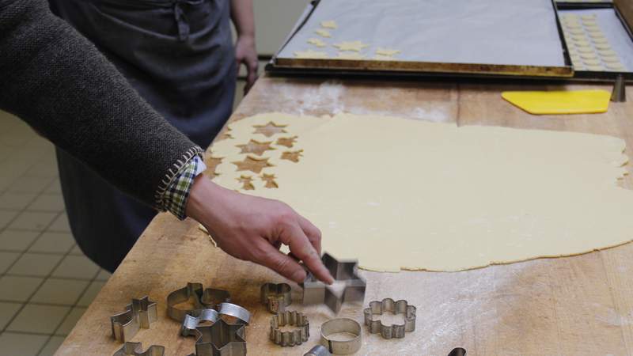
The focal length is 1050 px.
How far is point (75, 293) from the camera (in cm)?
250.7
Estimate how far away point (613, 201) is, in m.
1.540
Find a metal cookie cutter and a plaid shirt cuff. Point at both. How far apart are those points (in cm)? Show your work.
Metal cookie cutter: at (195, 298), depth: about 131.4 cm
Plaid shirt cuff: at (183, 187), depth: about 127.4 cm
Gap in the image plane: about 14.0 cm
Depth gap = 131.4 - 127.4 = 4.0 cm
Straight-line distance = sqrt(gap in the image plane^2 + depth gap^2) = sqrt(14.0^2 + 4.0^2) = 14.6 cm
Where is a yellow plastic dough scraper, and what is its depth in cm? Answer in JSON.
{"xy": [560, 101], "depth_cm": 187.9}
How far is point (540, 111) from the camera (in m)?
1.842
